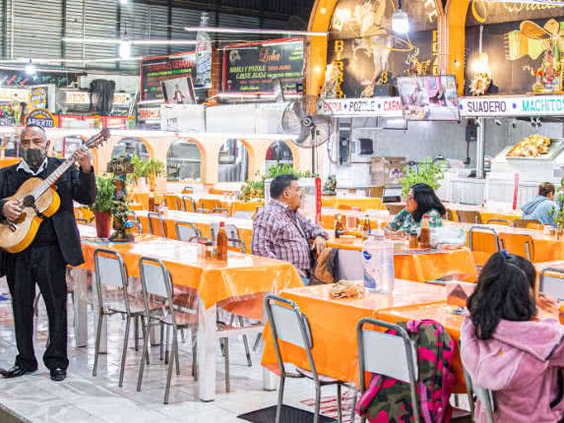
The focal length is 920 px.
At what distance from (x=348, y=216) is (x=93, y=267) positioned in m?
2.78

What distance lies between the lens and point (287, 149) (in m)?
23.5

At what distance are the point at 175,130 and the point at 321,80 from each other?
2882 mm

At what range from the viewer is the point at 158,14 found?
2430 centimetres

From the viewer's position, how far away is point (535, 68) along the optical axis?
1405 centimetres

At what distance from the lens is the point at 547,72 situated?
1363cm

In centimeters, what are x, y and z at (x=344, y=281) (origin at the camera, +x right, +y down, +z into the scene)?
(30, 34, 450)

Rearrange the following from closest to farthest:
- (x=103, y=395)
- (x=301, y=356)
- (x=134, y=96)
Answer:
(x=301, y=356) < (x=103, y=395) < (x=134, y=96)

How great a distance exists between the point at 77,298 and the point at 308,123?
6.36m

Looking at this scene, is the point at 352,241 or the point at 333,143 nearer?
the point at 352,241

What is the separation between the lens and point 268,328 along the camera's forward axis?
4.45 m

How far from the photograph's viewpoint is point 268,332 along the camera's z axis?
4.46 m

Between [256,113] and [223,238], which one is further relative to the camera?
[256,113]

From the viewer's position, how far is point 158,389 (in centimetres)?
553

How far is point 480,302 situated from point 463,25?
1242cm

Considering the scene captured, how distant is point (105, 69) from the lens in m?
24.1

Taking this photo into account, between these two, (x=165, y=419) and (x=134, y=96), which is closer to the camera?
(x=165, y=419)

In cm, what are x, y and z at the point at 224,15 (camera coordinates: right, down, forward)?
(-156, -535, 2507)

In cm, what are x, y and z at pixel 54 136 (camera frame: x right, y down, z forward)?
(-373, -124, 1501)

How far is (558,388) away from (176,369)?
295 centimetres

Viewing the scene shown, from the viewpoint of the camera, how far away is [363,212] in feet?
34.5

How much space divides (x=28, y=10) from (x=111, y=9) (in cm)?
222

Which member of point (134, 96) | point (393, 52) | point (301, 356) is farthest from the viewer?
point (134, 96)
